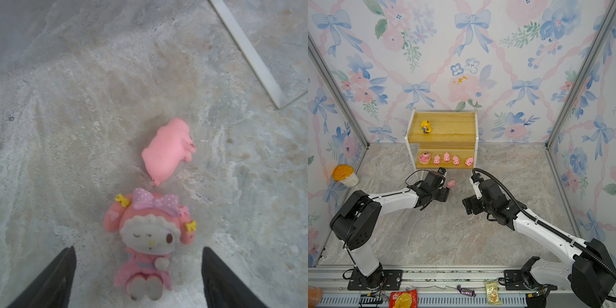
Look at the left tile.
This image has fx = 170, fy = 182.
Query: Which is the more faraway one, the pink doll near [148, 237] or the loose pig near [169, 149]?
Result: loose pig
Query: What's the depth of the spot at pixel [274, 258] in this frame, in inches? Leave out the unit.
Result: 5.4
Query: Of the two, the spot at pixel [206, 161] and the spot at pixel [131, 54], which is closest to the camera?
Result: spot at pixel [206, 161]
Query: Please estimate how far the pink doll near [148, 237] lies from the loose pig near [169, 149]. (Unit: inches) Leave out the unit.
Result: 2.2
